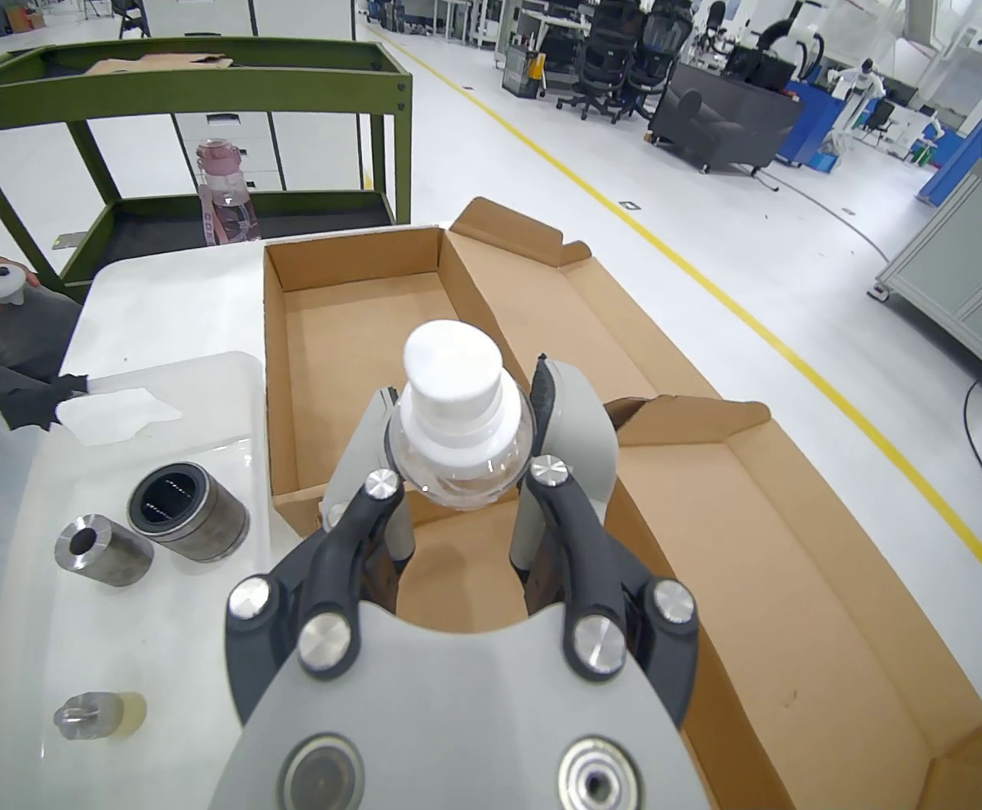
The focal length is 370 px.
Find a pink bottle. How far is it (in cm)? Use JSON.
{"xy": [225, 195], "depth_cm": 74.1}
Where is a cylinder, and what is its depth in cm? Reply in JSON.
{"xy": [103, 549], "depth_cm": 22.3}
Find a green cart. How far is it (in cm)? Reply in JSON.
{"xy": [229, 78], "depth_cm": 47.6}
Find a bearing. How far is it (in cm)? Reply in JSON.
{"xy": [189, 509], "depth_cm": 22.8}
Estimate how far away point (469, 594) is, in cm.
27.3
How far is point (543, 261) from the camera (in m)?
0.551
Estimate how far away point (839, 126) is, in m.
3.292
